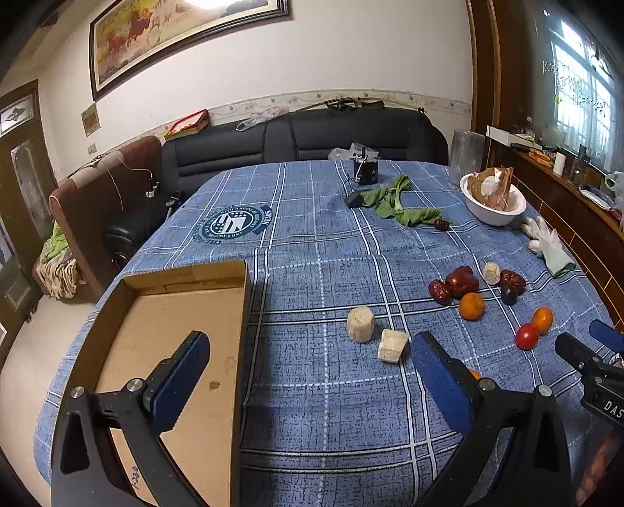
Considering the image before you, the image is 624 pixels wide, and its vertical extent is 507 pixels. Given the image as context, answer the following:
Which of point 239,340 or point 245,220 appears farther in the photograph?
point 245,220

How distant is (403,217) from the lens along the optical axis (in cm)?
37.8

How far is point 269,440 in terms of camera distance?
0.154 m

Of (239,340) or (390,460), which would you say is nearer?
(390,460)

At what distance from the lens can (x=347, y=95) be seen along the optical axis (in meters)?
1.220

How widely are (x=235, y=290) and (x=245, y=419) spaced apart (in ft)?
0.527

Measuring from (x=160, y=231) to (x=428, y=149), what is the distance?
132.2 centimetres

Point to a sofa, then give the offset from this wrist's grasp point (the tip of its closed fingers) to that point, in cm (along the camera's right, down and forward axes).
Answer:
[312,132], offset (0.6, -75.0, 105.9)

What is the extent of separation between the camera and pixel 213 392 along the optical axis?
0.184 m

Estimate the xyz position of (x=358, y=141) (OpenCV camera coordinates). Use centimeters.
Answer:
(25.9, -66.5, 118.3)

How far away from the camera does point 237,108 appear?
1.318 m

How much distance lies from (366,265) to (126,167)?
166.8cm

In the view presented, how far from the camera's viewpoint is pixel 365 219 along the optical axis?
394mm

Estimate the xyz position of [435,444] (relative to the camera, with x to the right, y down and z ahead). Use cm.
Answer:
(10.2, 14.9, 13.4)

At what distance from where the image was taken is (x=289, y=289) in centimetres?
28.8

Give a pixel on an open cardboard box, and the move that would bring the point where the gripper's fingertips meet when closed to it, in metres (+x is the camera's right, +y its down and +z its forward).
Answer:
(163,350), offset (-0.164, 0.063, 0.087)

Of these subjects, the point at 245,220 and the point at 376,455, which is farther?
the point at 245,220

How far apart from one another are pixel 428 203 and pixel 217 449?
1.673ft

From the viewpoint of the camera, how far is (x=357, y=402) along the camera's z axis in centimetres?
17.6
